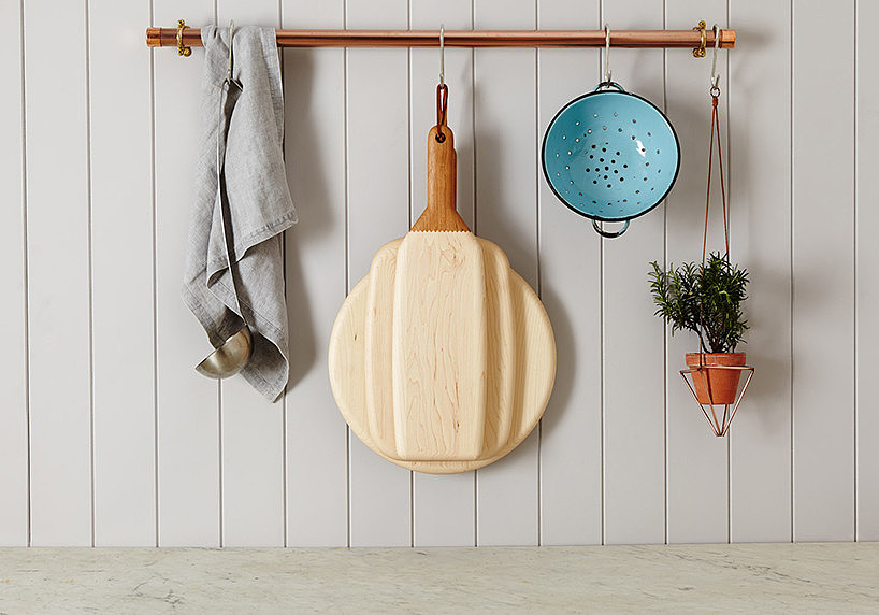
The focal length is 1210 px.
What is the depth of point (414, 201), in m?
2.007
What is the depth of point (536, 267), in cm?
201.6
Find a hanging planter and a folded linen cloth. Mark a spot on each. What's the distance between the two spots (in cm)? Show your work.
Hanging planter: at (707, 309), depth ≈ 193.4 cm
Folded linen cloth: at (244, 206), depth ≈ 191.5 cm
Difference across the image ≈ 75.6 cm
Depth difference = 193.4 − 191.5 = 1.9 cm
Distance = √(difference across the image² + depth difference²) = √(75.6² + 1.9²) = 75.6 cm
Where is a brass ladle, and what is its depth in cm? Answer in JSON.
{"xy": [241, 338], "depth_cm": 193.9}
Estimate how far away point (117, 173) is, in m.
1.998
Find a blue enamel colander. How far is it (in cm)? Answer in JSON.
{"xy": [610, 156], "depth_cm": 195.9}
